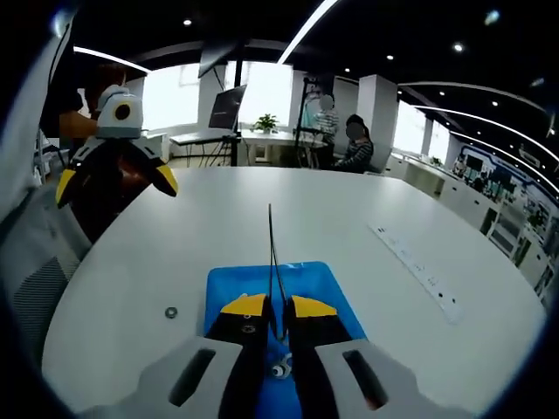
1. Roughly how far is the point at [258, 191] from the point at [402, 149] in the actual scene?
The distance is about 534.4cm.
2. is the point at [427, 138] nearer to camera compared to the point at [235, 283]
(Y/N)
N
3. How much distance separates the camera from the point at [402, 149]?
Approximately 414.9cm.
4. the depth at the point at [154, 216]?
Roughly 32.9cm.
